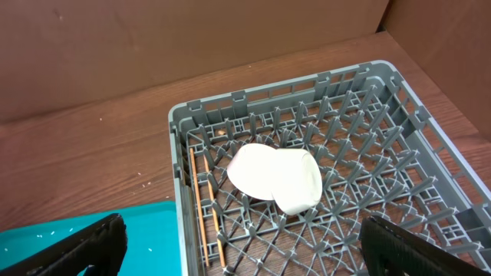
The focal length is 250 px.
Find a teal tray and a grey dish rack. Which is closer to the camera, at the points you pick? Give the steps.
Teal tray: pixel (152, 259), depth ≈ 46.0 cm
Grey dish rack: pixel (347, 113), depth ≈ 58.3 cm
Depths: 46.0 < 58.3
Closer: teal tray
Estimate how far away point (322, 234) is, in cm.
45.5
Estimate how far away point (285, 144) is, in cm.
53.6
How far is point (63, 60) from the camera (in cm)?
55.7
